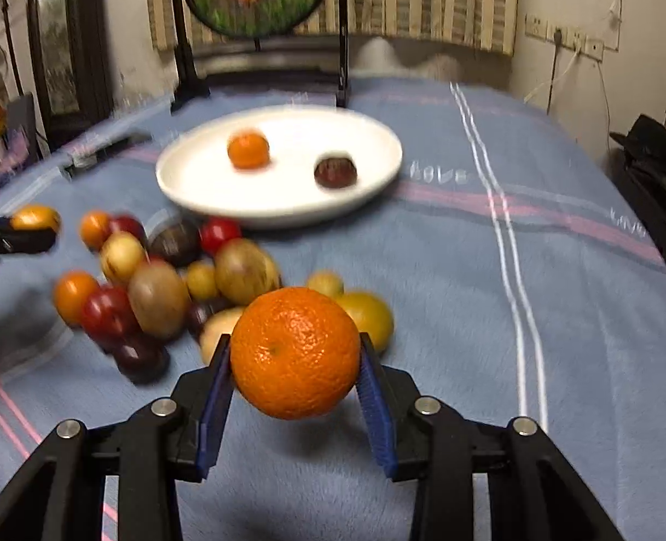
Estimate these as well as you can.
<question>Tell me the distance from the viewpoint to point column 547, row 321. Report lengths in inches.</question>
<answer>7.7 in</answer>
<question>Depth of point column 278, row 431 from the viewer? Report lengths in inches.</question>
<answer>6.0 in</answer>
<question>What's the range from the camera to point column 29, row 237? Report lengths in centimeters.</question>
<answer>14.5 cm</answer>
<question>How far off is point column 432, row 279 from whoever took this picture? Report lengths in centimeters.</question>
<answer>23.0 cm</answer>
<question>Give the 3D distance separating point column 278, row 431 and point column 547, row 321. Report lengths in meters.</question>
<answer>0.185 m</answer>
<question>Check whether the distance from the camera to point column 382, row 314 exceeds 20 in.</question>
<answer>no</answer>
